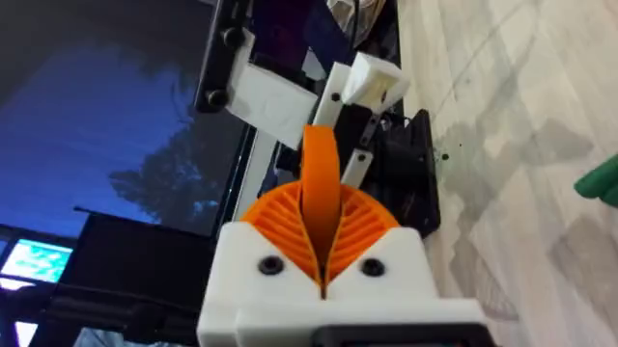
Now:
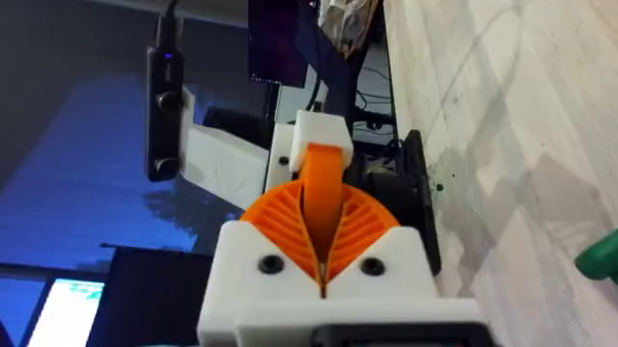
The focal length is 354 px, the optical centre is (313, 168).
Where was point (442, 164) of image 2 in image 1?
[449, 136]
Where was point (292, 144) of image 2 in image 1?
[345, 84]
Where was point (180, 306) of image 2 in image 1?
[150, 278]
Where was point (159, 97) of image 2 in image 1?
[224, 32]
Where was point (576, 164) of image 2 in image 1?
[577, 123]
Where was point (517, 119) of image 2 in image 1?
[526, 92]
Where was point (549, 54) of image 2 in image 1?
[561, 38]
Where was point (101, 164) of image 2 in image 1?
[82, 129]
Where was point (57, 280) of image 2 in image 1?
[20, 240]
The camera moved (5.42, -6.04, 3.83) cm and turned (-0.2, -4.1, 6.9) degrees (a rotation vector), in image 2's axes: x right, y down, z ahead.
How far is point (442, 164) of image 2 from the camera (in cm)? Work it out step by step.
Match in image 1: (449, 136)
Lens distortion: small
With the camera's turn undone = (449, 136) rotated by (0.2, 4.1, -6.9) degrees = (474, 116)
Disparity in y = 116 - 164 = -48 px
Pixels from centre = 116 - 168 = -52 px
Depth = (focal length · move down - pixels from centre · move ahead) / disparity = (354 · (-6.04) - (-52) · 3.83) / (-48) = (-2138.16 - (-199.16)) / (-48) = -1939 / (-48) = 40.4 cm
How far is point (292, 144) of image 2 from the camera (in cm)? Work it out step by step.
Match in image 1: (345, 84)
Lens distortion: small
With the camera's turn undone = (345, 84) rotated by (0.2, 4.1, -6.9) degrees = (360, 77)
Disparity in x = 360 - 292 = 68 px
Pixels from centre = 360 - 313 = 47 px
Depth = (focal length · move right - pixels from centre · move ahead) / disparity = (354 · 5.42 - 47 · 3.83) / 68 = (1918.68 - 180.01) / 68 = 1738.67 / 68 = 25.6 cm
